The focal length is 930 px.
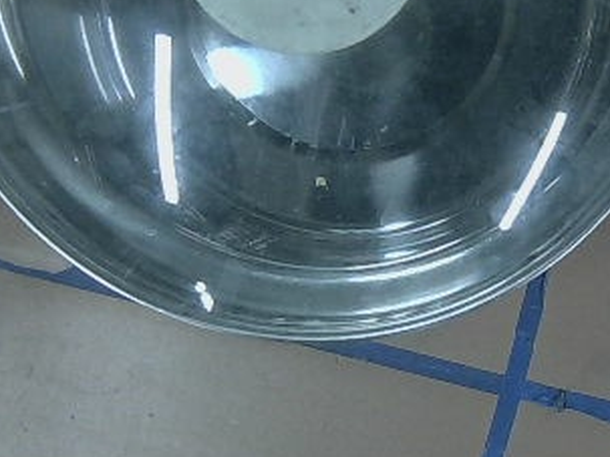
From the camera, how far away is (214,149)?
0.38 meters

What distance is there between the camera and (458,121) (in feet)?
1.27

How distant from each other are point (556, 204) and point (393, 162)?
10.7cm

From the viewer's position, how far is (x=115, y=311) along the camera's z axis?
1.483ft

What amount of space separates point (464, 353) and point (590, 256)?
7.4 cm

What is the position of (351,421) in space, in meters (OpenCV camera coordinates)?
(0.021, 0.091, 0.437)

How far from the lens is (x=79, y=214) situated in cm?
32.1

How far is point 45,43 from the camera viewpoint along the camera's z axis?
0.33 m

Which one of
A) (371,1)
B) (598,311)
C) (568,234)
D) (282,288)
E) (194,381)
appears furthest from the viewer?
(194,381)

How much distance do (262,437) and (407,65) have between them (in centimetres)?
18.6

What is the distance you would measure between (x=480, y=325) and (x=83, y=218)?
190mm

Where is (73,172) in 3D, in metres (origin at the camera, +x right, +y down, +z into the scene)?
(-0.076, -0.018, 0.326)

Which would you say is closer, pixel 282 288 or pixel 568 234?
pixel 568 234

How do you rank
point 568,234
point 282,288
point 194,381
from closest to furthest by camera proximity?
point 568,234
point 282,288
point 194,381

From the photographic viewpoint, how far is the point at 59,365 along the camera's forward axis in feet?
1.51

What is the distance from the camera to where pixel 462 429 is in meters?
0.43

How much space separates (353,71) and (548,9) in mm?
86

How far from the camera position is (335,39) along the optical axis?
0.26 metres

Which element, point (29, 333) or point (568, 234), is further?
point (29, 333)

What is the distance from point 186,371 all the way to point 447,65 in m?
0.19

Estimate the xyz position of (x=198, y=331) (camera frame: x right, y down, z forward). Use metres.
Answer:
(-0.050, 0.049, 0.447)

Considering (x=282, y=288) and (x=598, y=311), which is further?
(x=598, y=311)

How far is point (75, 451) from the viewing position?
1.510 feet
